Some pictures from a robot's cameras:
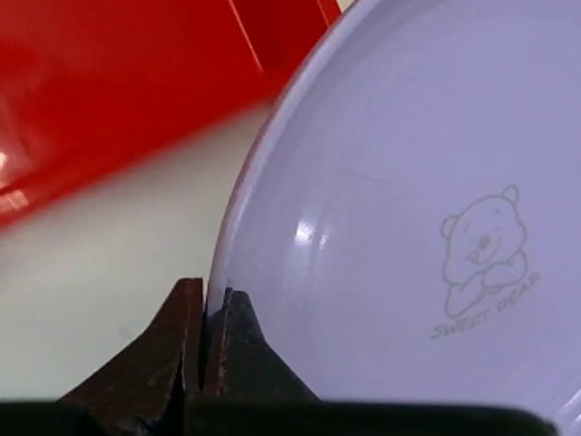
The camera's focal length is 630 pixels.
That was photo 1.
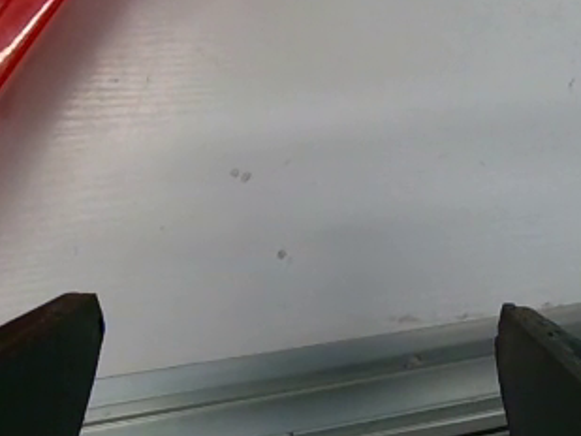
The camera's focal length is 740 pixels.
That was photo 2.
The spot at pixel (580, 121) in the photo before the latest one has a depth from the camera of 18.3 cm.
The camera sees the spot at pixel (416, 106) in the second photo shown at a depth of 33.9 cm.
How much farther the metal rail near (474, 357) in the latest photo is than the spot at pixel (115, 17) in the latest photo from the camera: 4.8 cm.
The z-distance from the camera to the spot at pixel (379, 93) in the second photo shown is 33.5 cm.
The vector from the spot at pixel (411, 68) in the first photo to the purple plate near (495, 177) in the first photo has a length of 4.6 cm.
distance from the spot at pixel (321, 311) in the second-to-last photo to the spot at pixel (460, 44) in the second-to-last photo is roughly 7.3 cm
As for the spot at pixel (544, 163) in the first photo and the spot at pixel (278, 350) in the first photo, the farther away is the spot at pixel (544, 163) in the first photo.
